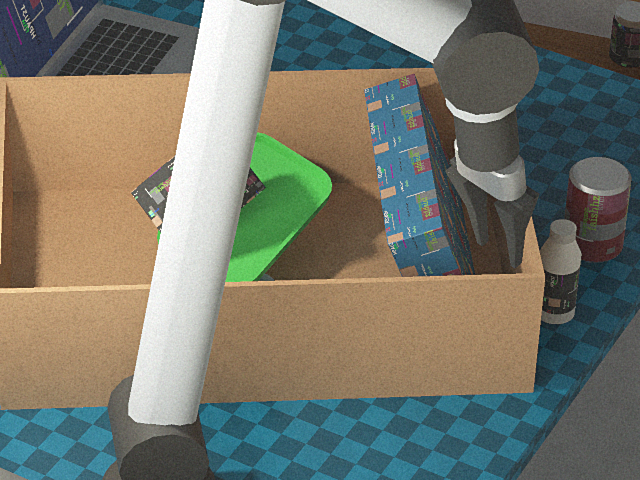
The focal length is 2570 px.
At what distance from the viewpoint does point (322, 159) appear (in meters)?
3.18

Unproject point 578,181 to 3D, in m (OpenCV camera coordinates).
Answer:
(0.306, -0.069, 3.044)

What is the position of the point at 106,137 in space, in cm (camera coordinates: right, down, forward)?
(-26.0, -12.5, 313.3)

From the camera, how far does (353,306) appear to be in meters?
2.81

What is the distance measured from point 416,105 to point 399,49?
0.43 meters

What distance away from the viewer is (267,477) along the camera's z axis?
279.9 cm

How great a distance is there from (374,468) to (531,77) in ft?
1.98

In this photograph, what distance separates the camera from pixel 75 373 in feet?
9.34

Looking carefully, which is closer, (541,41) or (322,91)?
(322,91)

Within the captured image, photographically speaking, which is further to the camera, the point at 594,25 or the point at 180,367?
the point at 594,25

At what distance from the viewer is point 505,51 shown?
235.7 cm

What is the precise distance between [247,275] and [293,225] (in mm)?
95

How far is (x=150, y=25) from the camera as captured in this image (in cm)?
344.8

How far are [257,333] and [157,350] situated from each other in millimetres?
262

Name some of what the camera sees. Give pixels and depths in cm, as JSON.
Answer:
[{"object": "bottle", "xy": [560, 272], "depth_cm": 296.1}, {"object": "box", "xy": [416, 184], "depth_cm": 291.5}]

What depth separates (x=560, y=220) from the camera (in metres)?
2.96

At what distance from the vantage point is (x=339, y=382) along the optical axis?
2884 mm

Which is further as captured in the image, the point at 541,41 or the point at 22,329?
the point at 541,41
